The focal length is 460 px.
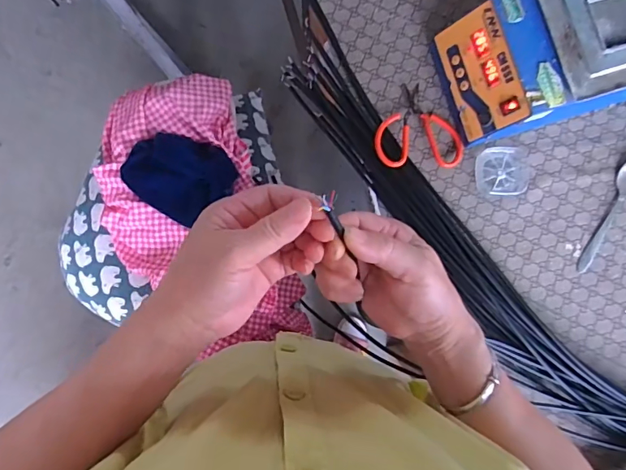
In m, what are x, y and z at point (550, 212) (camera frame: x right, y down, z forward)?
(0.281, -0.026, 0.543)

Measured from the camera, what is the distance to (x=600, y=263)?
53.6 cm

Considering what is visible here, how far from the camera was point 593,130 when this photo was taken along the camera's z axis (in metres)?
0.544

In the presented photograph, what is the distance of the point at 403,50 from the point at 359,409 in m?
0.433

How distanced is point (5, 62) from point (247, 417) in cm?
130.5

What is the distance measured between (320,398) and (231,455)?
0.273ft

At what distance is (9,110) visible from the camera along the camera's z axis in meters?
1.182

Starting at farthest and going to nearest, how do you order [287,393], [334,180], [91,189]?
[334,180]
[91,189]
[287,393]

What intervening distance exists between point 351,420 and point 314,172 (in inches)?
36.94

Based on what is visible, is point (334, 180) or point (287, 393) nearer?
point (287, 393)

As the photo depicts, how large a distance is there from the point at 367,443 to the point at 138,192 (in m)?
0.452

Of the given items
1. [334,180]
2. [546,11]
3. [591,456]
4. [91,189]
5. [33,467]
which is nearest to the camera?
[33,467]

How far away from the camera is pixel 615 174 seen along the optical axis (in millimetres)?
535

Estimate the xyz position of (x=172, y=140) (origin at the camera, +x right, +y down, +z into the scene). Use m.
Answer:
(-0.180, -0.121, 0.594)

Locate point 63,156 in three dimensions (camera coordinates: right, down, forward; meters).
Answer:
(-0.641, -0.201, 1.191)

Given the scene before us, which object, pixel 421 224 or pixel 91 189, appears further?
pixel 91 189

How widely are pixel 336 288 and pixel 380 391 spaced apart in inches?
3.12

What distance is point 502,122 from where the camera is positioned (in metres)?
0.497

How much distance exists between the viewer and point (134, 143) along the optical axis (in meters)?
0.598

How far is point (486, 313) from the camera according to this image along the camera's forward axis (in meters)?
0.528

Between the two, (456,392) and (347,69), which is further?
(347,69)

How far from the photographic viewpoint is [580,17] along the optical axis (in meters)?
0.455

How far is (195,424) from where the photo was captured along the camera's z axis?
0.265 meters
